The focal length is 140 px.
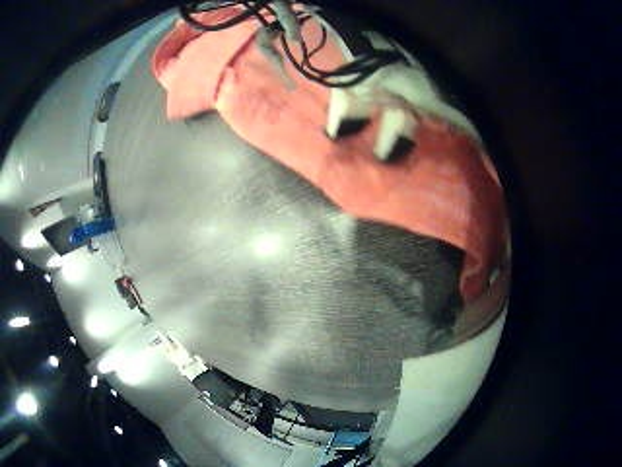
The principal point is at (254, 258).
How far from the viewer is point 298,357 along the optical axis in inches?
5.15

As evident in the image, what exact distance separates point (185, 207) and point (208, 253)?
56 mm

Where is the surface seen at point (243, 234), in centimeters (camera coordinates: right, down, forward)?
(-0.7, -1.9, 11.0)

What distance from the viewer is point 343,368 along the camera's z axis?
0.343 feet

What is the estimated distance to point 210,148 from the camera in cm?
9.6

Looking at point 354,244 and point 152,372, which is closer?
point 354,244

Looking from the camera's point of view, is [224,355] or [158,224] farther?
[224,355]

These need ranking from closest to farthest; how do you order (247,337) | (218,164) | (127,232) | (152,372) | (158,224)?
1. (218,164)
2. (247,337)
3. (158,224)
4. (127,232)
5. (152,372)

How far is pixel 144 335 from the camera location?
129.73 inches

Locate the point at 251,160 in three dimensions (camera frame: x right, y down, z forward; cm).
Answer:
(-0.1, -6.4, 8.4)

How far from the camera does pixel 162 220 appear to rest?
0.181m

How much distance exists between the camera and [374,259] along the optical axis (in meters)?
0.066

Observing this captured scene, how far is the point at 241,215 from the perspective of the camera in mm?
104

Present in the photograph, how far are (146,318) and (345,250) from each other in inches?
201.61

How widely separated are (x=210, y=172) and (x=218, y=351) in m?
0.291

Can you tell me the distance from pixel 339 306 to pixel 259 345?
113 mm

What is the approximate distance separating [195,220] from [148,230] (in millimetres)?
161

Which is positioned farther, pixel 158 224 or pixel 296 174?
pixel 158 224

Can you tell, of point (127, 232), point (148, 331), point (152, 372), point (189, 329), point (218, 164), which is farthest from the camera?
point (148, 331)

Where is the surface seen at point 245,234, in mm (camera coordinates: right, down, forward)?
(-5, -19, 109)

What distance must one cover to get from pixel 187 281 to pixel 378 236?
0.217 metres

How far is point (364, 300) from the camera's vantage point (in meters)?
0.076

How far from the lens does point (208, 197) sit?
11.6 cm
